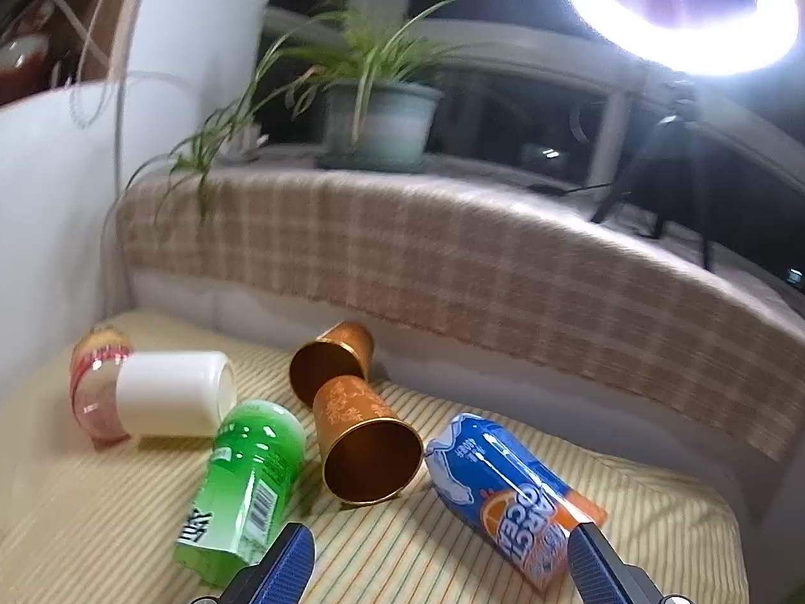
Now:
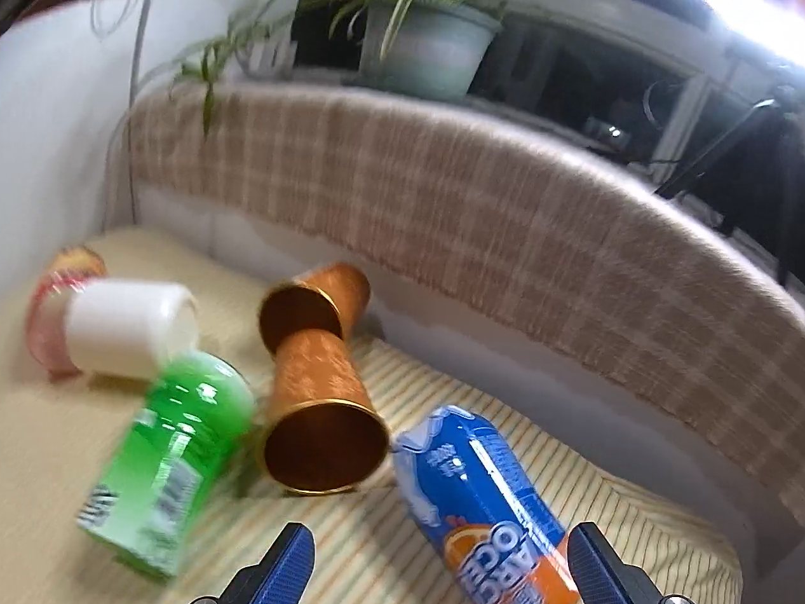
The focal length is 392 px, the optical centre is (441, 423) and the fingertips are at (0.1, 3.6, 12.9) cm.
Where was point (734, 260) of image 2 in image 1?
[659, 259]
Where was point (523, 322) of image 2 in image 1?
[504, 345]
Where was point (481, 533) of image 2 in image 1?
[508, 497]
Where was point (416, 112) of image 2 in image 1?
[391, 187]
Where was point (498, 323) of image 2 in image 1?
[484, 350]
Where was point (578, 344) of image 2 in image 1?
[551, 354]
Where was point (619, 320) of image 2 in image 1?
[579, 328]
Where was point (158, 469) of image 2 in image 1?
[245, 490]
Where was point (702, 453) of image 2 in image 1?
[671, 420]
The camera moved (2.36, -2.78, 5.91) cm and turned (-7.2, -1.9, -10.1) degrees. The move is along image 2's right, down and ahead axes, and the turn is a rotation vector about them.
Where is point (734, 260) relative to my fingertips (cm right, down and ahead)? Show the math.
Same point in image 1: (659, 259)
Lens distortion: too large to triangulate
Depth ~ 17.9 cm
Right of the camera ~ 18.4 cm
Down from the camera ~ -10.2 cm
From the fingertips = (right, down, depth) - fingertips = (18.4, -10.2, 17.9) - (0.1, 3.6, 12.9) = (18.3, -13.8, 5.0) cm
If I closed now, would that point be between the fingertips? no
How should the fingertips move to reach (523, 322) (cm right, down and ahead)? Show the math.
Same point in image 1: (504, 345)
Lens distortion: too large to triangulate
Depth ~ 27.3 cm
Right of the camera ~ 5.9 cm
Down from the camera ~ -7.3 cm
From the fingertips = (right, down, depth) - fingertips = (5.9, -7.3, 27.3) - (0.1, 3.6, 12.9) = (5.8, -10.9, 14.4) cm
If I closed now, would that point be between the fingertips? no
